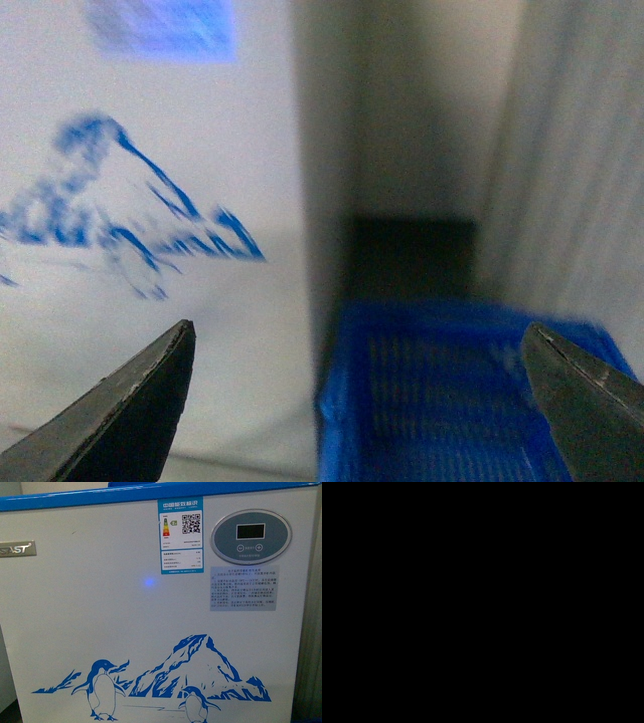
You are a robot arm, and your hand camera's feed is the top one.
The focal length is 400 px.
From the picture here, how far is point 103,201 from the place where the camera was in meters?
0.29

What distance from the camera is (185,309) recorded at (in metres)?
0.35

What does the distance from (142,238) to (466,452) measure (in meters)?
0.57

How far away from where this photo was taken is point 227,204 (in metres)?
0.28

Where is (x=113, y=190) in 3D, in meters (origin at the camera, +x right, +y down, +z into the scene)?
(-0.150, -0.040, 0.288)

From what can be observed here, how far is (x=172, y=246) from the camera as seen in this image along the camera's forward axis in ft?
1.02

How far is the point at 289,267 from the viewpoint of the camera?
31.2cm

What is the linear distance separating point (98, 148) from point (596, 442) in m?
0.30

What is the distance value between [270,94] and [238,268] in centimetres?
14.0

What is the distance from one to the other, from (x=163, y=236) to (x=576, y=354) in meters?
0.28

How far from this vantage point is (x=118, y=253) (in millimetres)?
321

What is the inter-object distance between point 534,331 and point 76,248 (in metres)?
0.34

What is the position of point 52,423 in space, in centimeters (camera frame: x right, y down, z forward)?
(-4.5, 3.0, 6.6)

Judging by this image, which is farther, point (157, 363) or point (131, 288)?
point (131, 288)

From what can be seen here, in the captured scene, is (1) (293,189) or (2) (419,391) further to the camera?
(2) (419,391)

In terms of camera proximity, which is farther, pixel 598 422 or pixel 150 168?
pixel 150 168

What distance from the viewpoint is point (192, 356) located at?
94 mm

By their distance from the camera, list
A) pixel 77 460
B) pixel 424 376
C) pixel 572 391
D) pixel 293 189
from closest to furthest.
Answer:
pixel 77 460
pixel 572 391
pixel 293 189
pixel 424 376

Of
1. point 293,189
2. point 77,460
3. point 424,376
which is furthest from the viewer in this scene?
point 424,376

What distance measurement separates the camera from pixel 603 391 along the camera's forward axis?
0.244 ft

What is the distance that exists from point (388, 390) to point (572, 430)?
53.1 cm

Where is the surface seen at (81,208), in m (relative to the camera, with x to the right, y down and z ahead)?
(-0.182, -0.028, 0.301)

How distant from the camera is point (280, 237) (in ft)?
0.97
